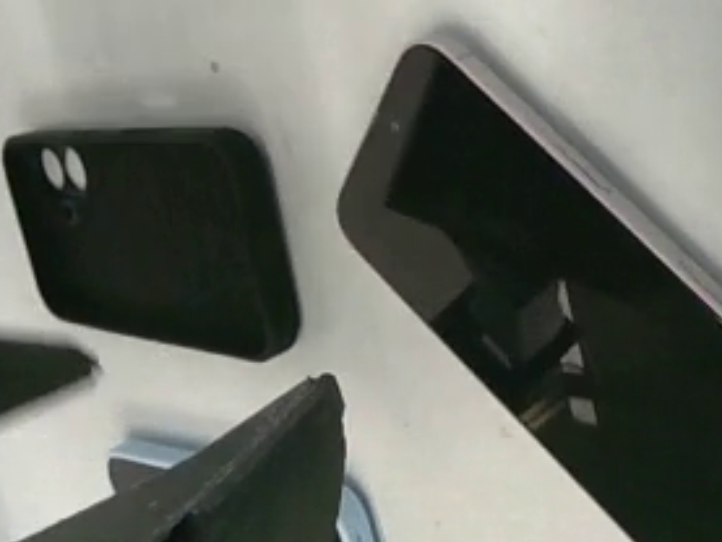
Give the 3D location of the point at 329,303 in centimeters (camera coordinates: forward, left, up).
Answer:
(32.5, 0.9, -1.0)

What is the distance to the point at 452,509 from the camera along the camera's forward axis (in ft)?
1.020

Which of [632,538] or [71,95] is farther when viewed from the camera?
[71,95]

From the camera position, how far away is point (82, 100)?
0.395 m

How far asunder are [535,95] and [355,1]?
6.2 cm

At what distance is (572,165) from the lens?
0.758 feet

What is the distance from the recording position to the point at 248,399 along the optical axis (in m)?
0.374

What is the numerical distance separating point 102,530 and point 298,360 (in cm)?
25.2

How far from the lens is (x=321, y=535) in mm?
139

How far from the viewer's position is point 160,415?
16.78 inches

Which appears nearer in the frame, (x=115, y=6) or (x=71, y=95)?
(x=115, y=6)

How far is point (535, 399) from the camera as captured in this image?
0.857ft

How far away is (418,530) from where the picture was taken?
12.88 inches

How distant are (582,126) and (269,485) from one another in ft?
0.478

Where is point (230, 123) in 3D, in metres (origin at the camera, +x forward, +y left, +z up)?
(0.333, 0.039, 0.046)

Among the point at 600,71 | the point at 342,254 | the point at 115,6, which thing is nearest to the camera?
the point at 600,71

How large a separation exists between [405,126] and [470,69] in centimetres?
2.6

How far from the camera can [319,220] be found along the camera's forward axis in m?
0.316

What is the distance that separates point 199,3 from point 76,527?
25.3 centimetres

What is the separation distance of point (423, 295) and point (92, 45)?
169 millimetres

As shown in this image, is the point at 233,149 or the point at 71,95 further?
the point at 71,95

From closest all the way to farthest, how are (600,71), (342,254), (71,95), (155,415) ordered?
1. (600,71)
2. (342,254)
3. (71,95)
4. (155,415)

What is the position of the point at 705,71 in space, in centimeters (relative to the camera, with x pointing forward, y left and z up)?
(20.6, -7.2, 4.2)
